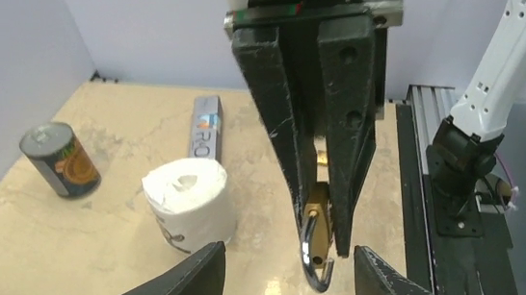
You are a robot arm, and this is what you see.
I need to center on the toilet roll. Shift left or right? Reply in plain English.
=> I'd say left.
Tell me how much farther the gripper must advance to line up with the toilet roll. Reply in plain English.
=> Estimated 10.0 inches.
